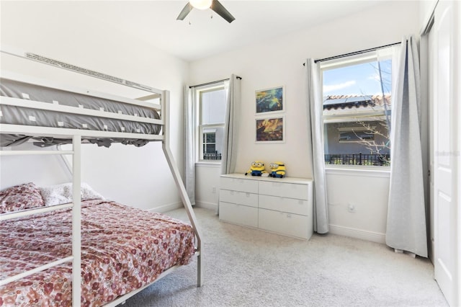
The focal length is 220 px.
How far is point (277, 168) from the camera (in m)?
3.227
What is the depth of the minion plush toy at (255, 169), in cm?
343.2
